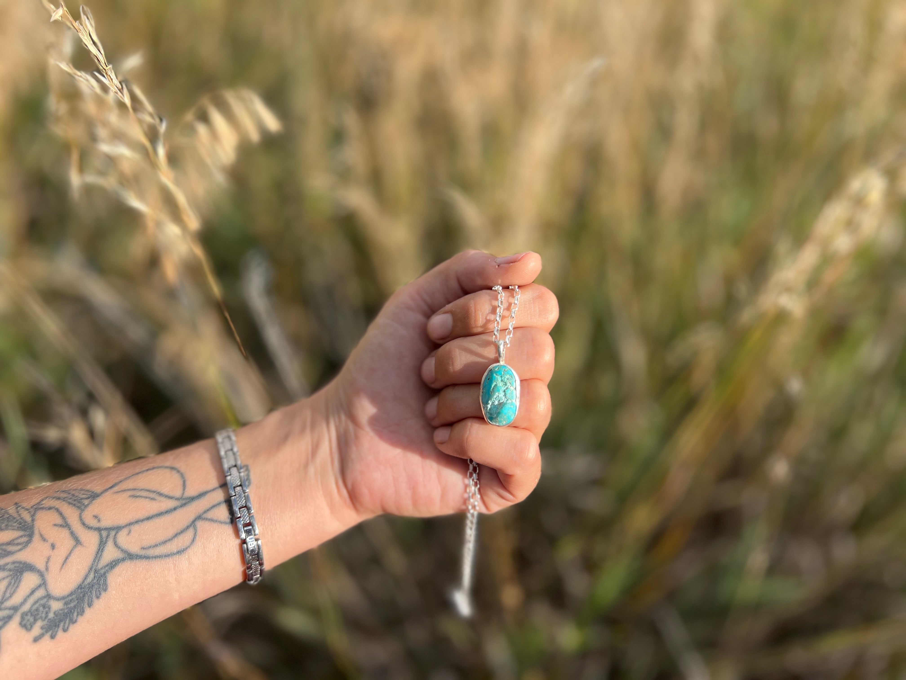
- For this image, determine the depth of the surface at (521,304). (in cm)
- 27.5 centimeters
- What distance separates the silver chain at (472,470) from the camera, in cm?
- 29.6 centimeters
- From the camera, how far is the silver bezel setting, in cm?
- 26.1 centimeters
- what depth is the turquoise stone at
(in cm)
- 26.0 centimeters
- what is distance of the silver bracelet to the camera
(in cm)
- 29.2 centimeters
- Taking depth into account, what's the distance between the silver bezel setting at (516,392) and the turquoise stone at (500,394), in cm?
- 0.6 centimeters
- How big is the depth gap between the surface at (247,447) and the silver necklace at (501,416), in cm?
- 4.7 centimeters
